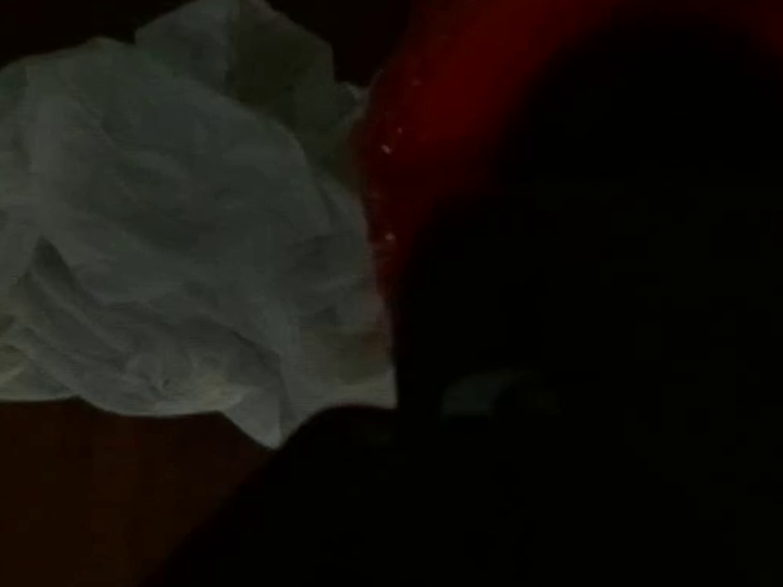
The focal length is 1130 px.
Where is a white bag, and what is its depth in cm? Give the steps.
Position in the image: (116, 264)
Edge pixels: (105, 407), (151, 23)
Apparent size = sqrt((151 - 105)^2 + (407 - 23)^2) = 387 px
Real size ≈ 10.0 cm
Distance from the camera = focal length * real size / apparent size = 1130 * 10.0 / 387 = 29.2 cm
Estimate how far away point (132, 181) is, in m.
0.276
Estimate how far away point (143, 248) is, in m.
0.281
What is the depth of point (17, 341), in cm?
29.1
